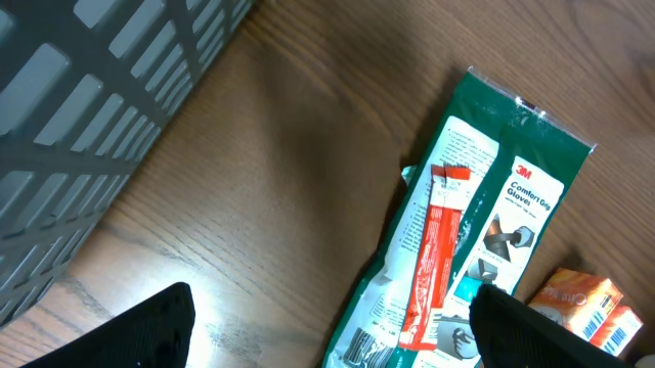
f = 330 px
Compared with the package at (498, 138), the packet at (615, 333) sits to the right in the photo.
In this shot, the vertical image direction of the packet with respect to the package is down.
